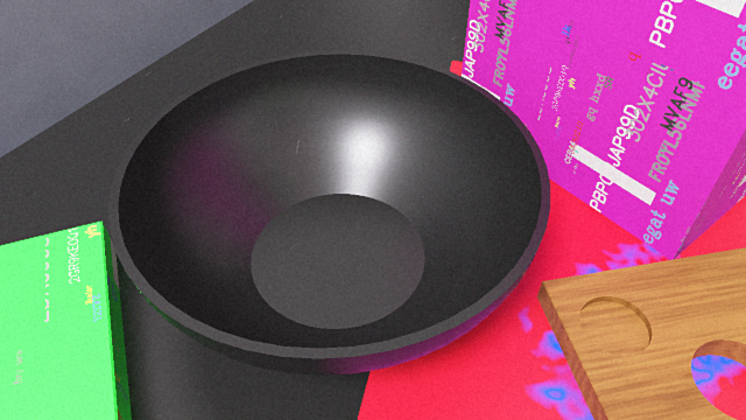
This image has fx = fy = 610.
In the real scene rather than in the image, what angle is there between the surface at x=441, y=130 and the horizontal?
54 degrees
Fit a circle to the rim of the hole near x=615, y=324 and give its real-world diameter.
1.2 inches
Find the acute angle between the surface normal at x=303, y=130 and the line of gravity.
46 degrees
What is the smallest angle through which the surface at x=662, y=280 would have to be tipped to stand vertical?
90 degrees
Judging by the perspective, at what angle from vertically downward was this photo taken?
44 degrees
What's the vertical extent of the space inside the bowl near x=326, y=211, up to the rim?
2.3 inches
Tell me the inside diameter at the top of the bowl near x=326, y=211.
6.8 inches
